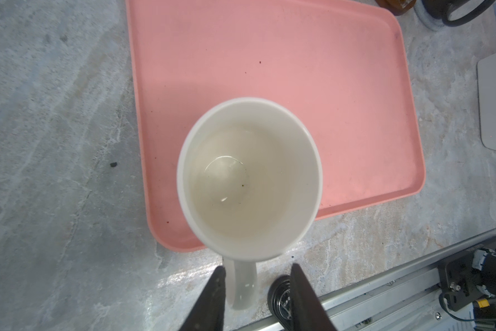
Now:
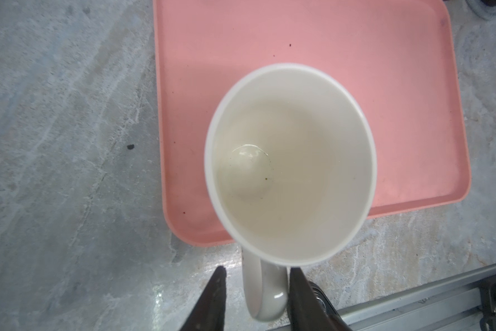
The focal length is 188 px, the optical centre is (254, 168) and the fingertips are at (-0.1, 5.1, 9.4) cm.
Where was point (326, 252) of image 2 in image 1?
[284, 248]
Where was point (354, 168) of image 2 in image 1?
[306, 177]
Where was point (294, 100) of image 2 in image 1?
[256, 122]
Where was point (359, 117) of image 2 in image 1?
[306, 136]
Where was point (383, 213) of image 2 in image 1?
[350, 209]
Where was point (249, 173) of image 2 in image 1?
[227, 182]
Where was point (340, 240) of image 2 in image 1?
[295, 238]
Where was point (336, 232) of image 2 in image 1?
[292, 231]
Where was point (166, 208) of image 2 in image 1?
[150, 219]
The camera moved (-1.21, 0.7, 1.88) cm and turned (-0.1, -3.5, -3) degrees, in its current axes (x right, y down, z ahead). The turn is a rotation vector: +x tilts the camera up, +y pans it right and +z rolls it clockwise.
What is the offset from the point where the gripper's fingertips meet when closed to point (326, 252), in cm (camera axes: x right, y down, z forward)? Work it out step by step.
Match in image 1: (284, 248)
Lens distortion: small
Without the rotation = (284, 248) rotated by (0.1, 3.5, 3) degrees = (292, 250)
Disparity in x = 292 - 326 = -34 px
Pixels from centre = 292 - 254 = 38 px
Depth = (focal length · move right - pixels from centre · move ahead) / disparity = (188 · (-1.21) - 38 · 1.88) / (-34) = (-227.48 - 71.44) / (-34) = -298.92 / (-34) = 8.8 cm
Right of the camera ≈ 3.3 cm
Down from the camera ≈ 3.6 cm
Offset = (right, down, depth) - fingertips = (3.3, 3.6, 8.8) - (-0.1, 5.1, 9.4) = (3.4, -1.5, -0.6) cm
Is that point where the fingertips would close? maybe
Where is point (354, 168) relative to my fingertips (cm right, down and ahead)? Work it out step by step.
Match in image 1: (306, 177)
Lens distortion: small
Without the rotation = (306, 177) rotated by (0.1, 3.5, 3) degrees = (318, 180)
Disparity in x = 318 - 354 = -36 px
Pixels from centre = 318 - 254 = 64 px
Depth = (focal length · move right - pixels from centre · move ahead) / disparity = (188 · (-1.21) - 64 · 1.88) / (-36) = (-227.48 - 120.32) / (-36) = -347.8 / (-36) = 9.7 cm
Right of the camera = (x - centre x) · depth / focal length = (354 - 254) · 9.7 / 188 = 5.2 cm
Down from the camera = (y - centre y) · depth / focal length = (168 - 168) · 9.7 / 188 = 0.0 cm
Offset = (right, down, depth) - fingertips = (5.2, 0.0, 9.7) - (-0.1, 5.1, 9.4) = (5.3, -5.1, 0.3) cm
Is that point where the fingertips would close? no
